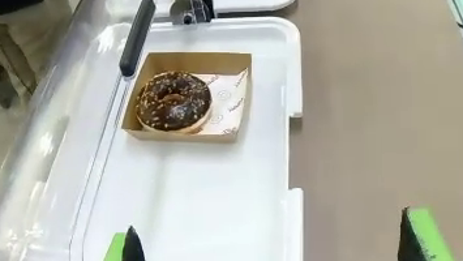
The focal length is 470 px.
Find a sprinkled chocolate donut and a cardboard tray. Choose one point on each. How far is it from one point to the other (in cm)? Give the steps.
Sprinkled chocolate donut: at (175, 99), depth ≈ 57.2 cm
Cardboard tray: at (201, 63), depth ≈ 62.1 cm
Offset across the image ≈ 5.5 cm
Depth offset = 62.1 − 57.2 = 4.9 cm
Straight-line distance = √(offset across the image² + depth offset²) = √(5.5² + 4.9²) = 7.4 cm
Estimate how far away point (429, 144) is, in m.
0.517
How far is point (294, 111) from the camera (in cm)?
54.0
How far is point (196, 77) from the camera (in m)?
0.594
